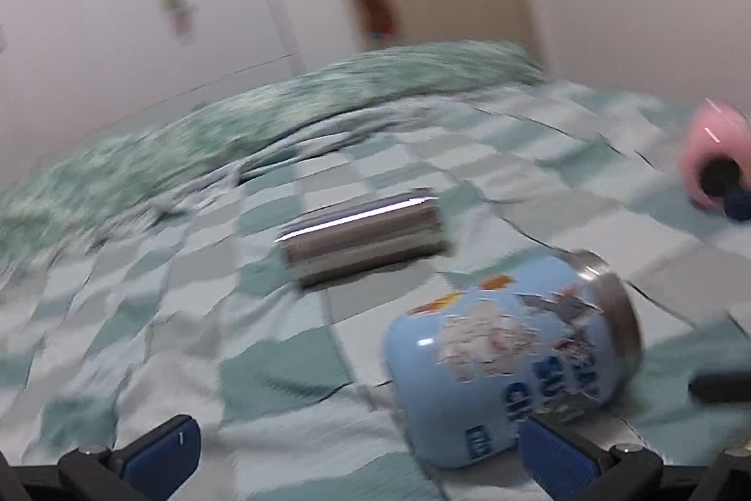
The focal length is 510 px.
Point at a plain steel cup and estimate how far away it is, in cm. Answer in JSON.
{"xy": [364, 240], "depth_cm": 46.0}
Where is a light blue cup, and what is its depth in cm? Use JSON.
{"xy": [505, 357], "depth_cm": 20.8}
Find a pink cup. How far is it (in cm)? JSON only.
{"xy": [721, 159], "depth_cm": 34.6}
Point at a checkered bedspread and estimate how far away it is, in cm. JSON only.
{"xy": [256, 384], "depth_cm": 35.4}
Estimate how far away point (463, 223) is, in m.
0.495
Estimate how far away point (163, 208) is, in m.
0.927
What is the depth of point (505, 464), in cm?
22.5
